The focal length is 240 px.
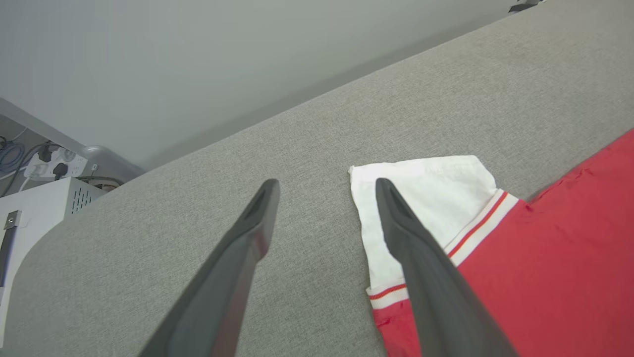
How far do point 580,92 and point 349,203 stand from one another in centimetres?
32.6

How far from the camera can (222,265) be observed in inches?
2.61

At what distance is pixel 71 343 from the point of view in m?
0.211

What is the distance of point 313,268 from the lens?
21.6 cm

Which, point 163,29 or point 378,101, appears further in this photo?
point 163,29

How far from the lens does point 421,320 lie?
63 millimetres

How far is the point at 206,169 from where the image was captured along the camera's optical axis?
286 millimetres

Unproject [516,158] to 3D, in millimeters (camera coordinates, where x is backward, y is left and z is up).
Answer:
(-248, -210, 12)

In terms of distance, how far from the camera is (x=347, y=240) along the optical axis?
22.5 cm

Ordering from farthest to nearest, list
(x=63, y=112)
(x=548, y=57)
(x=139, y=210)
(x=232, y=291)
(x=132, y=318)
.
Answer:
1. (x=63, y=112)
2. (x=548, y=57)
3. (x=139, y=210)
4. (x=132, y=318)
5. (x=232, y=291)

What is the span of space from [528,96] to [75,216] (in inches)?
23.00

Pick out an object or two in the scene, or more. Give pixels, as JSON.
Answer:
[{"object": "white cabinet", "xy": [44, 204]}]

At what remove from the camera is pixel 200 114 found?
1.664 feet

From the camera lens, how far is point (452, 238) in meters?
0.215

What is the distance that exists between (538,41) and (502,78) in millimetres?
118

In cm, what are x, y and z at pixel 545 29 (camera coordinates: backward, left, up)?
(-35.6, -35.5, 21.8)

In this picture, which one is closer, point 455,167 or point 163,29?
point 455,167

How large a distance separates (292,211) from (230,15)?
33.4 centimetres
